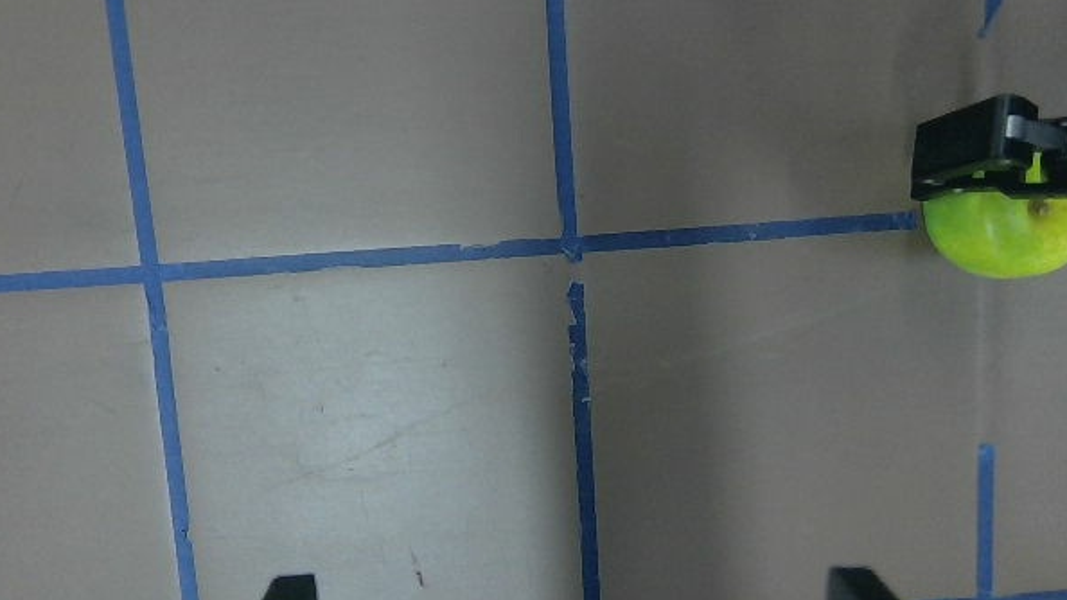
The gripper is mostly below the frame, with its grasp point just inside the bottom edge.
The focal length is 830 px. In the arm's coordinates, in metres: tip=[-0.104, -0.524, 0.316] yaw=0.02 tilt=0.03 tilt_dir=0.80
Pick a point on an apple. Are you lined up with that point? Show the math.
Apple: at (994, 234)
Where the gripper would land: (515, 340)
Gap right in the image ≈ 0.240 m
Gap up in the image ≈ 0.058 m
Image right, in the arm's axes = (cos(yaw), sin(yaw)) = (cos(0.02), sin(0.02)) = (1.000, 0.020)
Image up, in the arm's axes = (-sin(yaw), cos(yaw)) = (-0.020, 1.000)
Move = gap right × image right + gap up × image up = 0.240 × (1.000, 0.020) + 0.058 × (-0.020, 1.000) = (0.239, 0.063) m
New position = tip + move = (-0.104, -0.524) + (0.239, 0.063) = (0.135, -0.461) m
Length of the move = √(0.239² + 0.063²) = 0.247 m
Lined up (within 0.02 m)? 0.247 ≥ 0.02, so no
